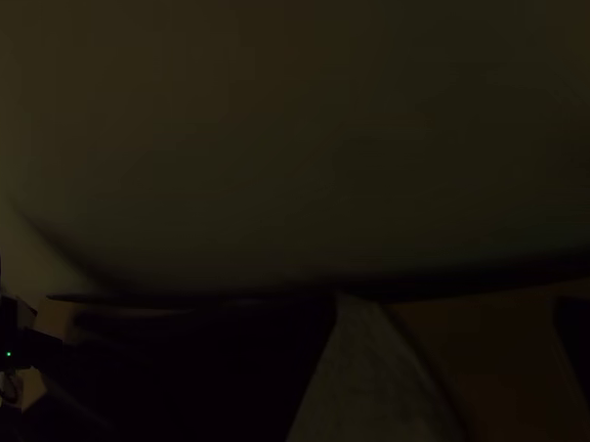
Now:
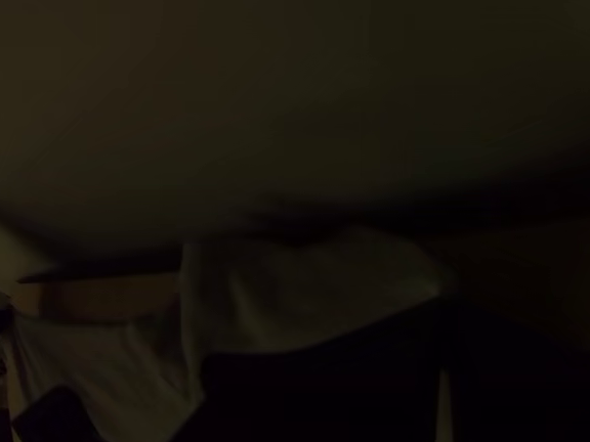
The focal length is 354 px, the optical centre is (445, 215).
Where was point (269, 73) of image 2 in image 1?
[324, 197]
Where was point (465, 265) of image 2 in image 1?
[438, 316]
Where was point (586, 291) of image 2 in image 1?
[515, 335]
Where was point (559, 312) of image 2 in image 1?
[496, 348]
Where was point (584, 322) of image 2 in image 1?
[512, 355]
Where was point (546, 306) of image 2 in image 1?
[488, 344]
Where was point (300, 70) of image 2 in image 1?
[342, 198]
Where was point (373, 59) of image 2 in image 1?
[383, 196]
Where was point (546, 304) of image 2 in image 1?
[488, 342]
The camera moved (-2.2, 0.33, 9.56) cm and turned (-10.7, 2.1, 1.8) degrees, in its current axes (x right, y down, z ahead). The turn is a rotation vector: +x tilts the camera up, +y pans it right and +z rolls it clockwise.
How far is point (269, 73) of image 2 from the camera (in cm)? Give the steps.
In image 1: (324, 197)
Lens distortion: too large to triangulate
Depth ≈ 10.5 cm
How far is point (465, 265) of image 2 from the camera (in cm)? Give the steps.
In image 1: (438, 316)
Lens distortion: small
With the camera's turn undone = (438, 316) rotated by (10.7, -2.1, -1.8) degrees = (427, 248)
Shift in x = 427 − 465 = -38 px
Pixels from centre = 427 − 445 = -18 px
Depth = (focal length × move right − pixels from centre × move ahead) ÷ shift = (354 × (-2.2) − (-18) × 9.56) ÷ (-38) = (-778.8 − (-172.08)) ÷ (-38) = -606.72 ÷ (-38) = 16.0 cm
